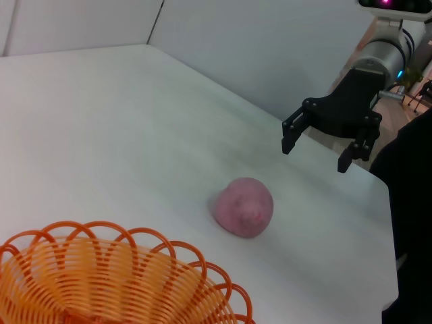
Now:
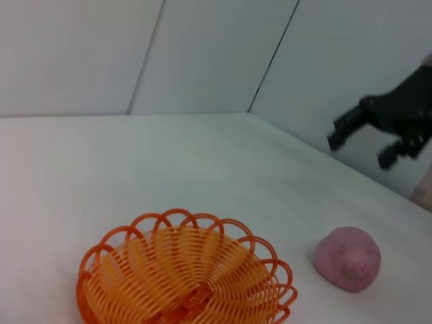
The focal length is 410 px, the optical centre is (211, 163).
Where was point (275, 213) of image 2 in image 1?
[176, 164]
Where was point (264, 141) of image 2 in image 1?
[165, 79]
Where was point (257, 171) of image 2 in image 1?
[158, 116]
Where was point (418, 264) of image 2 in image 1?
[306, 200]
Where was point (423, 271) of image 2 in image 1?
[310, 206]
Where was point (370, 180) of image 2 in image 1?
[268, 115]
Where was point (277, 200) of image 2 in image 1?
[179, 149]
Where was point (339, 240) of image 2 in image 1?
[236, 193]
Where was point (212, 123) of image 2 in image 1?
[107, 60]
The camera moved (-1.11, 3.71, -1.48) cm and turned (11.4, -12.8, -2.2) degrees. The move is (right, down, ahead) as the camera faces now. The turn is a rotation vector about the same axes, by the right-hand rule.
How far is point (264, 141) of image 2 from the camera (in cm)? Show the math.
Match in image 1: (165, 79)
Lens distortion: small
Without the rotation = (165, 79) rotated by (-11.4, 12.8, 2.2) degrees = (259, 162)
Parallax in y = 162 − 141 = 21 px
Pixels from centre = 162 − 163 = -1 px
Depth = (focal length × move down − pixels from centre × move ahead) / parallax = (410 × 3.71 − (-1) × (-1.48)) / 21 = (1521.1 − 1.48) / 21 = 1519.62 / 21 = 72.4 cm
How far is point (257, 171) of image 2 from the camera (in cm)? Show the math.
Match in image 1: (158, 116)
Lens distortion: small
Without the rotation = (158, 116) rotated by (-11.4, 12.8, 2.2) degrees = (251, 198)
Parallax in y = 198 − 171 = 27 px
Pixels from centre = 198 − 163 = 35 px
Depth = (focal length × move down − pixels from centre × move ahead) / parallax = (410 × 3.71 − 35 × (-1.48)) / 27 = (1521.1 − (-51.8)) / 27 = 1572.9 / 27 = 58.3 cm
